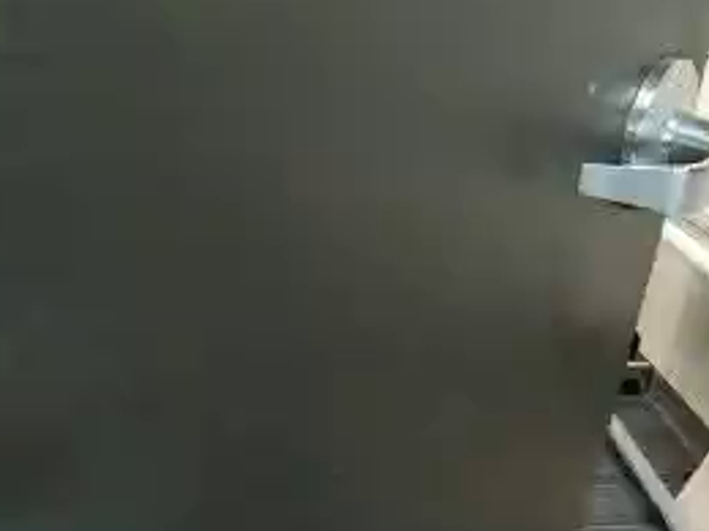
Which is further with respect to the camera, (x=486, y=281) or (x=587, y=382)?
(x=587, y=382)

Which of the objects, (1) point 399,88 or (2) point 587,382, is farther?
(2) point 587,382

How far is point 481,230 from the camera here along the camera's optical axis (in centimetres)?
33.5

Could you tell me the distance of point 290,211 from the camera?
0.243 meters

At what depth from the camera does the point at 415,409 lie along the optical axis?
0.333m

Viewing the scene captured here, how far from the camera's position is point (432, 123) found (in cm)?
28.8

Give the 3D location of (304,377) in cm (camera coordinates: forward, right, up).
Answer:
(26.8, -2.1, -4.6)

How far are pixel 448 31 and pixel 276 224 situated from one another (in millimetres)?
107

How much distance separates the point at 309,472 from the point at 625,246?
31.2 centimetres

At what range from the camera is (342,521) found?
310mm

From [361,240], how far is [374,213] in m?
0.012

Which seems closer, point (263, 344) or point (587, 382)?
point (263, 344)

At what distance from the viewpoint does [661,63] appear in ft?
1.411

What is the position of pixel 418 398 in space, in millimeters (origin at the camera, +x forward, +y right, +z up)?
(332, 33, -69)

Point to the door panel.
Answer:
(132, 249)

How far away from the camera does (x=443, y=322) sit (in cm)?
33.1

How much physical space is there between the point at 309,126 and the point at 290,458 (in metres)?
0.131

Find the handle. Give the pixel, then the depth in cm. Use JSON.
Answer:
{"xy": [674, 172], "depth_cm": 34.4}

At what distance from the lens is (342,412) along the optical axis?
0.291 m
